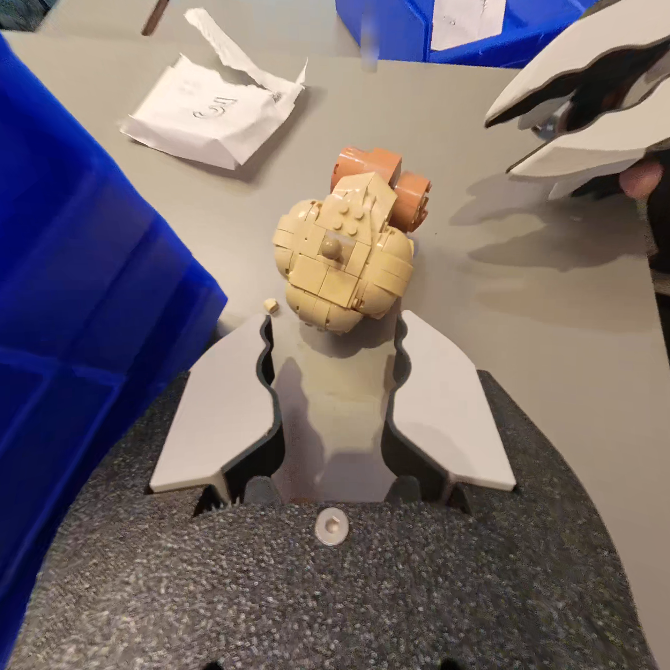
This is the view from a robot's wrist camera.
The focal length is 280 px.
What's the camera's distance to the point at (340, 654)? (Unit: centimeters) 3.7 centimetres
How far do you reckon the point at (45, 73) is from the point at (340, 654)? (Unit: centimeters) 50.3 centimetres
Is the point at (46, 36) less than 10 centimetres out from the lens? No
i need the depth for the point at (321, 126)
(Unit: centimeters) 26.4 centimetres
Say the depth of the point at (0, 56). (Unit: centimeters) 6.2 centimetres
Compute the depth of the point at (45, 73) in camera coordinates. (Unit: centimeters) 29.1 centimetres
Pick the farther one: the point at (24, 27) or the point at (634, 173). The point at (24, 27)
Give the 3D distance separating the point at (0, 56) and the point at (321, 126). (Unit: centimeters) 25.1 centimetres
